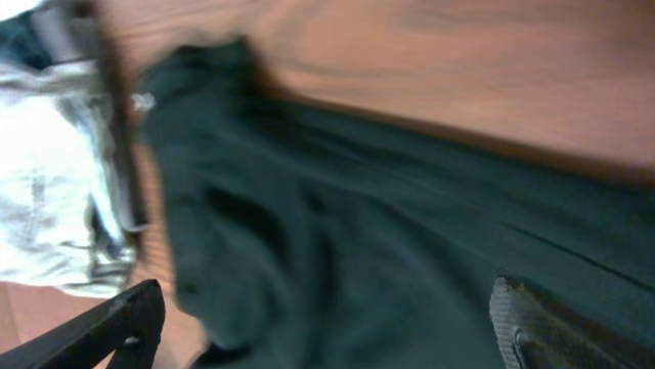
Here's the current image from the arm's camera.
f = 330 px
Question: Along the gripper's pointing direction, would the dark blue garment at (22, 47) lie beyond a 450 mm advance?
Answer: No.

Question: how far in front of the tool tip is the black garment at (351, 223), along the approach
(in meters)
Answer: About 0.144 m.

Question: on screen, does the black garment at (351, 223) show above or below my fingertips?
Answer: Above.

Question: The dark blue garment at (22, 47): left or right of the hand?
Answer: Left.

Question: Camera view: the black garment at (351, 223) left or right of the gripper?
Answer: Right.

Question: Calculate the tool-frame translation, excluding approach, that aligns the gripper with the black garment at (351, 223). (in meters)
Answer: 0.019 m to the right, 0.061 m down.

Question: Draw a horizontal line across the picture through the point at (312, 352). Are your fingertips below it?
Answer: No.

